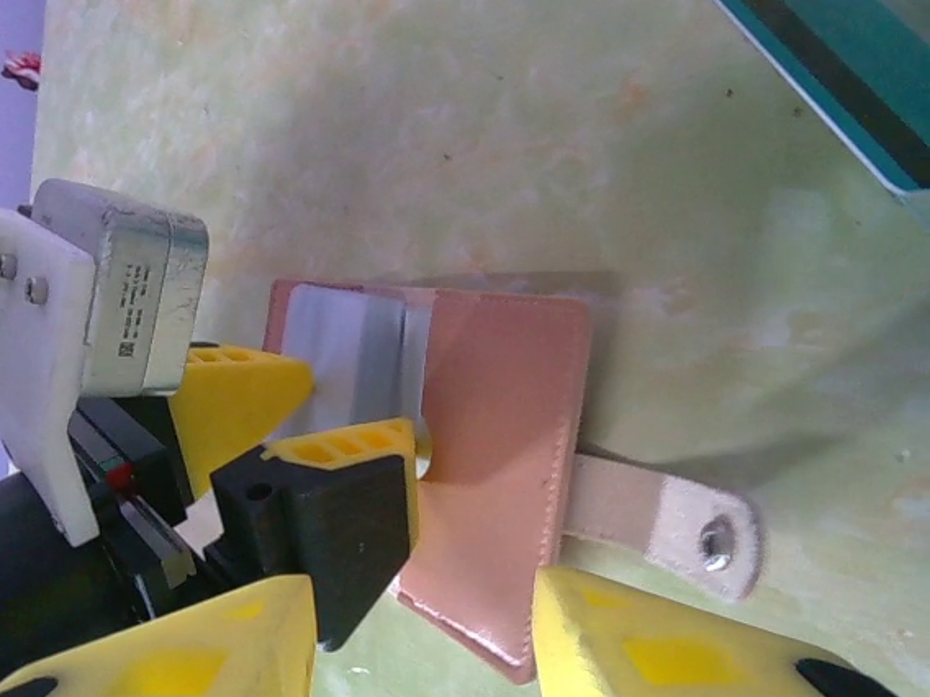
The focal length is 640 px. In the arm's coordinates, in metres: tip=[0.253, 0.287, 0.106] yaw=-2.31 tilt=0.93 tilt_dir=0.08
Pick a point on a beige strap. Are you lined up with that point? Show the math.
Beige strap: pixel (691, 529)
Where the gripper would land, going straight down: (681, 530)
Offset right in the image ≈ 0.002 m
Offset up in the image ≈ 0.001 m
Image right, in the arm's axes = (cos(yaw), sin(yaw)) = (cos(-2.31), sin(-2.31)) = (-0.674, -0.739)
Image up, in the arm's axes = (-sin(yaw), cos(yaw)) = (0.739, -0.674)
Move = offset right × image right + offset up × image up = 0.002 × (-0.674, -0.739) + 0.001 × (0.739, -0.674) = (-0.001, -0.002) m
New position = tip + move = (0.253, 0.287) + (-0.001, -0.002) = (0.252, 0.285) m
Length of the move = √((-0.001)² + (-0.002)²) = 0.002 m
Lined up (within 0.02 m)? 0.002 < 0.02, so yes
